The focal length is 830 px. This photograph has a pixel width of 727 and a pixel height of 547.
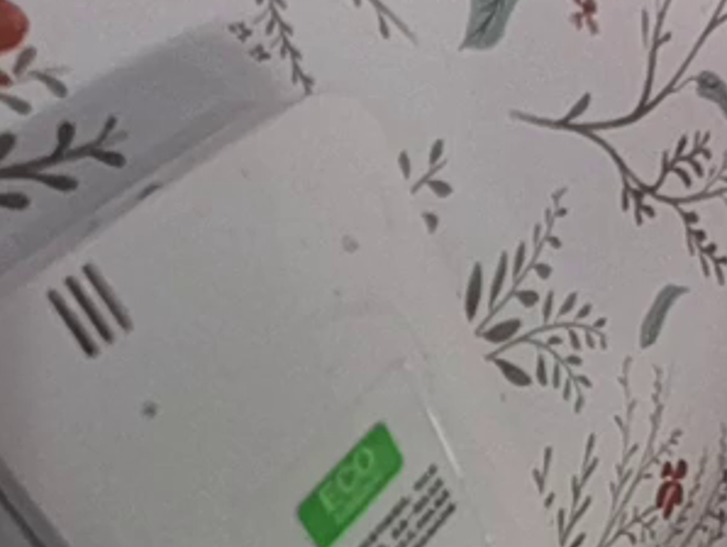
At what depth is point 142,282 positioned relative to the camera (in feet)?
0.23

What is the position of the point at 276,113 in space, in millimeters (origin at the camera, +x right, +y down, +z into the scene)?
(-9, -16, 84)

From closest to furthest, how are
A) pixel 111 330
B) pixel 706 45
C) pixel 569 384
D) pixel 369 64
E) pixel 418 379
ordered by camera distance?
pixel 111 330 → pixel 418 379 → pixel 369 64 → pixel 569 384 → pixel 706 45

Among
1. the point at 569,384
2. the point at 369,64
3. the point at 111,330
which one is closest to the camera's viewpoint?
the point at 111,330

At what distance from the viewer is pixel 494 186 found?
13.2cm

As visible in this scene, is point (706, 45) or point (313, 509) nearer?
point (313, 509)

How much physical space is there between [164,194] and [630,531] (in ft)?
0.42

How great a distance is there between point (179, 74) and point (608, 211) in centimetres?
9.1

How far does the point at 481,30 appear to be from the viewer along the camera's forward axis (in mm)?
132

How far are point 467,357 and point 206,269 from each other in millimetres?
37

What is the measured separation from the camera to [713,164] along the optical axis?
0.622ft

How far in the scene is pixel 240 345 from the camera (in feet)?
0.25

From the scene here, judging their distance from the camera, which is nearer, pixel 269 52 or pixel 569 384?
pixel 269 52

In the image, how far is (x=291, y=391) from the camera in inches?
3.19

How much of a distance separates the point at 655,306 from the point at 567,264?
0.03m

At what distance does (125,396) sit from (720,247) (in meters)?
0.16

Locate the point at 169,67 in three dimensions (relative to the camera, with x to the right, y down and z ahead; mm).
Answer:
(-22, -25, 94)

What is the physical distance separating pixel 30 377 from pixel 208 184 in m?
0.02

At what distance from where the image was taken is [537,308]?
0.14m

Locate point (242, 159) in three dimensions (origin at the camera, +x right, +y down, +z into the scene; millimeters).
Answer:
(-11, -11, 79)

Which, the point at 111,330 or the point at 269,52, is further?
the point at 269,52

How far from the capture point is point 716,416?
0.19m

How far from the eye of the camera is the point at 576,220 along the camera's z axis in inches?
5.81
